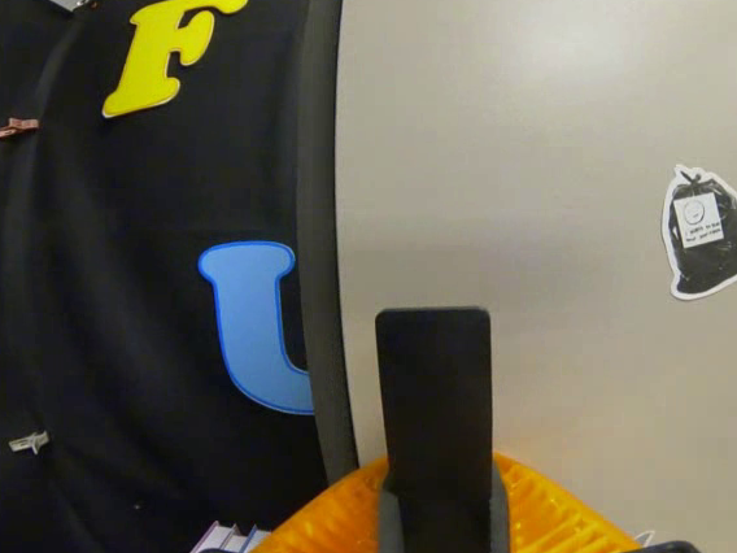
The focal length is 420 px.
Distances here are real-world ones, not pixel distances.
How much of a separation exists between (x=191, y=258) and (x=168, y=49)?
0.492 m

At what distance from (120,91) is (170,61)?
12.4cm

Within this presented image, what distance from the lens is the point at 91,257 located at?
599mm

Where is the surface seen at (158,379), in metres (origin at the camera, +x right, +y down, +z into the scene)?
(-0.348, 0.189, 0.598)

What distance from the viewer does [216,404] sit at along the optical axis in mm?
596

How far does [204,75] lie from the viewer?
2.068 ft

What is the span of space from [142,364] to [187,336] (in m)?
0.107

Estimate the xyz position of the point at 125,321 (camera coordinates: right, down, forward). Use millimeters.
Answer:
(-409, 85, 603)

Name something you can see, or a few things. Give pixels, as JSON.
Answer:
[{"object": "shoe cabinet door", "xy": [619, 183]}]

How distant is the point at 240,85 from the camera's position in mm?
623

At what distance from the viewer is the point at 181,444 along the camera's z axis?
592mm

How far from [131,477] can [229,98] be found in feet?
2.556

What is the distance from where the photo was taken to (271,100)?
61.6 centimetres

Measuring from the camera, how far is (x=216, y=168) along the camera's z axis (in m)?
0.619

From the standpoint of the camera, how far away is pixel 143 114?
633 mm
